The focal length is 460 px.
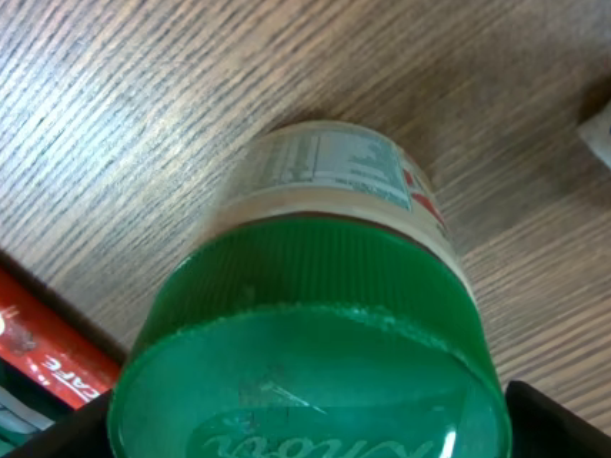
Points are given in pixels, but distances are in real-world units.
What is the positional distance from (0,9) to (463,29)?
0.399 ft

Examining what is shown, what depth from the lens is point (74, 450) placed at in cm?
6.9

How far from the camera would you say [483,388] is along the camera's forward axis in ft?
0.209

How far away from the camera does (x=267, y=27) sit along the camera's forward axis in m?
0.121

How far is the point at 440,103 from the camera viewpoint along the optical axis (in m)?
0.127

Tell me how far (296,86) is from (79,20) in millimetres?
60

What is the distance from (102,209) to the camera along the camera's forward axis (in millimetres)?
153

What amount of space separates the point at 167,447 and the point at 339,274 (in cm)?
3.9

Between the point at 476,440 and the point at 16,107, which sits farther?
the point at 16,107

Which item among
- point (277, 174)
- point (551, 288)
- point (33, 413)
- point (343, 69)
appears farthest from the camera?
point (33, 413)

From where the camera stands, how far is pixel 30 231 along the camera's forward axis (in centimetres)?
16.0

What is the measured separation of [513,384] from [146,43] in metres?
0.122

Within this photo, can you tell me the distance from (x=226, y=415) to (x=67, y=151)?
4.32 inches

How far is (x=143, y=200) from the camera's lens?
15.1 cm

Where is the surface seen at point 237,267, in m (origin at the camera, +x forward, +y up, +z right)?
(0.070, -0.006, -0.010)

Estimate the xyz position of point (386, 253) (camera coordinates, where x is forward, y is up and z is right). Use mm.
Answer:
(72, -4, 13)

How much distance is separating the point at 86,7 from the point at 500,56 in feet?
0.358

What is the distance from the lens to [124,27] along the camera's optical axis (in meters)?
0.125

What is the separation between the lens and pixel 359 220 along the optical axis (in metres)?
0.079

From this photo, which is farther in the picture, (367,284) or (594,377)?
(594,377)

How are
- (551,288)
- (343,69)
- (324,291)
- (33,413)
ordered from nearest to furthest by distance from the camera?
1. (324,291)
2. (343,69)
3. (551,288)
4. (33,413)

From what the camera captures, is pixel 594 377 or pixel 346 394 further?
pixel 594 377

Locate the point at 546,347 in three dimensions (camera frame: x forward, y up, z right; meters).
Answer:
(0.168, -0.044, 0.090)
